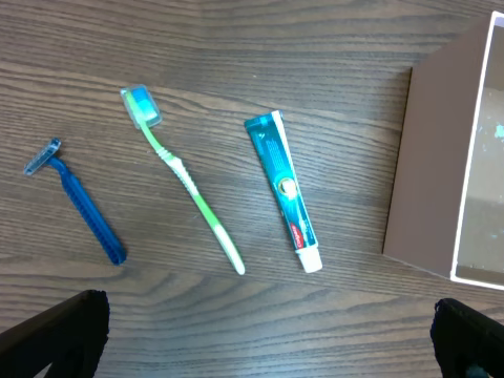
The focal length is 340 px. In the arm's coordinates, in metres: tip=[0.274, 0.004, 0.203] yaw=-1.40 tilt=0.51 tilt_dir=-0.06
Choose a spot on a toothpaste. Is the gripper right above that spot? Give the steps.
Toothpaste: at (264, 126)
Going straight down, the gripper lands at: (236, 237)
Gap right in the picture ≈ 0.023 m
Gap up in the picture ≈ 0.099 m
Picture right, in the arm's axes = (cos(yaw), sin(yaw)) = (cos(-1.40), sin(-1.40)) = (0.170, -0.985)
Picture up, in the arm's axes = (-sin(yaw), cos(yaw)) = (0.985, 0.170)
Move = gap right · picture right + gap up · picture up = 0.023 · (0.170, -0.985) + 0.099 · (0.985, 0.170) = (0.101, -0.006) m
Target = tip + move = (0.274, 0.004) + (0.101, -0.006) = (0.375, -0.002) m
Length of the move = √(0.101² + (-0.006)²) = 0.101 m
Lined up (within 0.02 m)? 0.101 ≥ 0.02, so no
